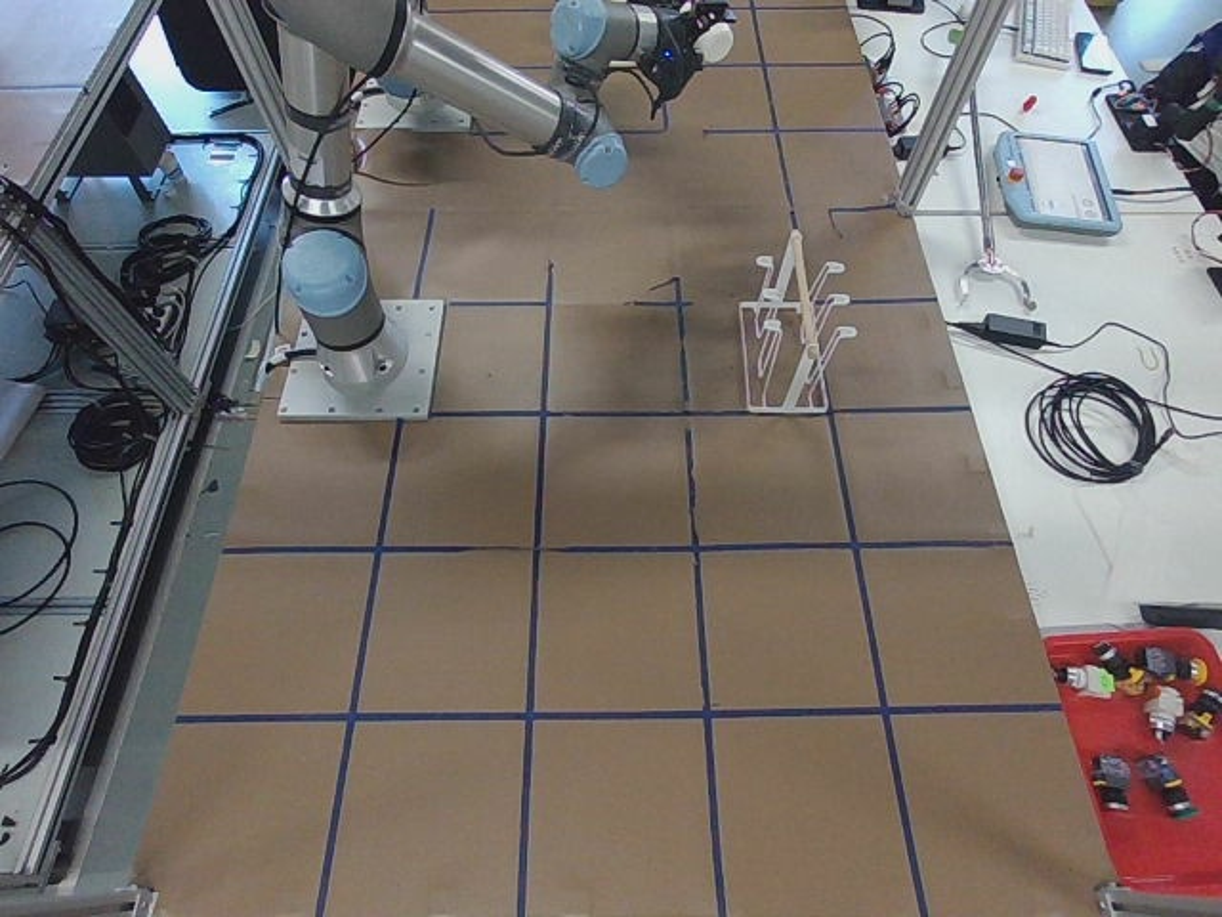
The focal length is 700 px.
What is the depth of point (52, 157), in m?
1.49
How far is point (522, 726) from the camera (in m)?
0.94
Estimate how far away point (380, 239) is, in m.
1.38
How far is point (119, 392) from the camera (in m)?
1.95
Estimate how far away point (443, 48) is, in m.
0.81
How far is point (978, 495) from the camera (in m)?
1.09
